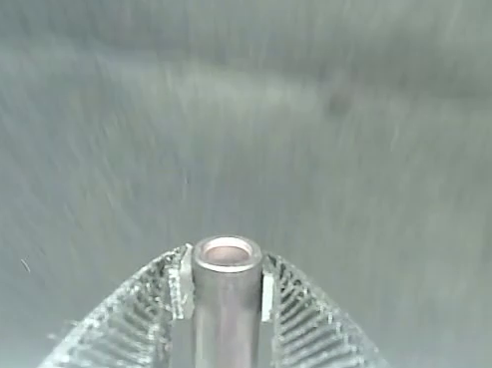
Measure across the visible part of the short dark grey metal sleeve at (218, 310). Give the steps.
Physical span: about 1.9 cm
Opposite edges: (194, 310), (260, 310)
Span in the image = 260 - 194 = 66 px
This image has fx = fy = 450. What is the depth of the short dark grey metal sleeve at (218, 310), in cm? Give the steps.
Depth = focal length * physical span / span in the image = 450 * 1.9 / 66 = 13.0 cm
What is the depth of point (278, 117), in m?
0.218
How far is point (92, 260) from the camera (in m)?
0.267
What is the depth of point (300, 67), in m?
0.211
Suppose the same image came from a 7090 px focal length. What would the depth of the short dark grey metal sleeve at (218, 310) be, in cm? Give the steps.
Depth = focal length * physical span / span in the image = 7090 * 1.9 / 66 = 204.1 cm
